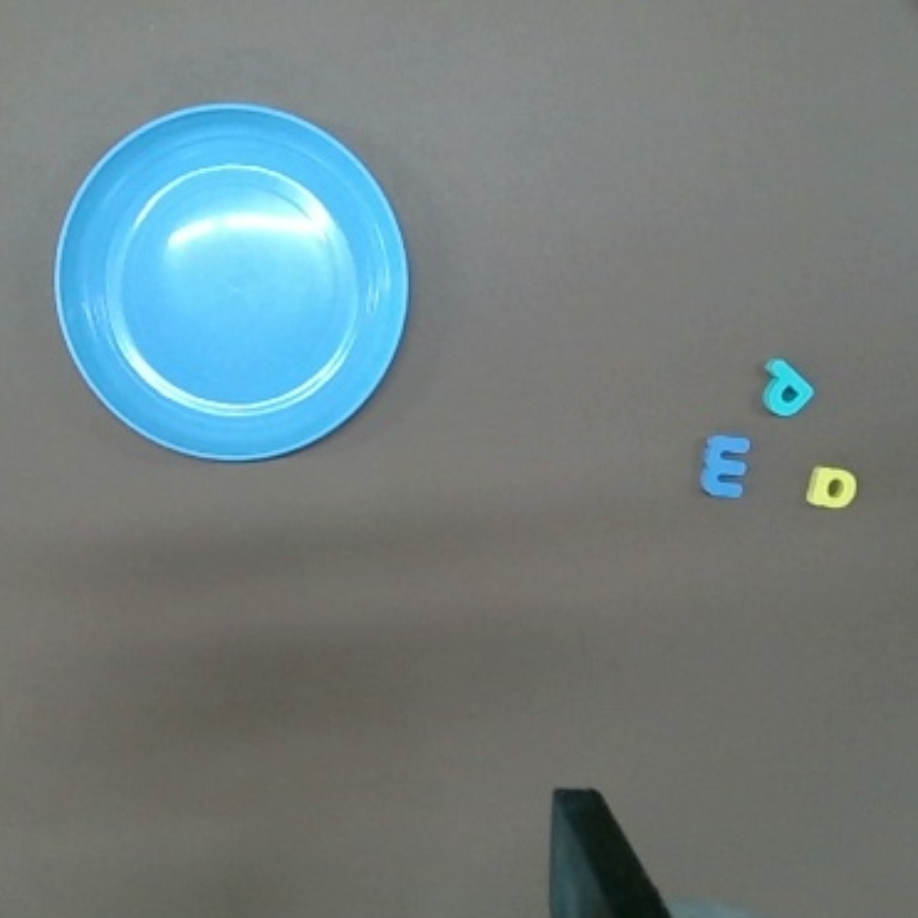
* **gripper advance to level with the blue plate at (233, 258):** 40.0 centimetres
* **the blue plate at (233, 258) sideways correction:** left by 4.7 centimetres
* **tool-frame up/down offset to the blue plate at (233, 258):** up by 13.7 centimetres
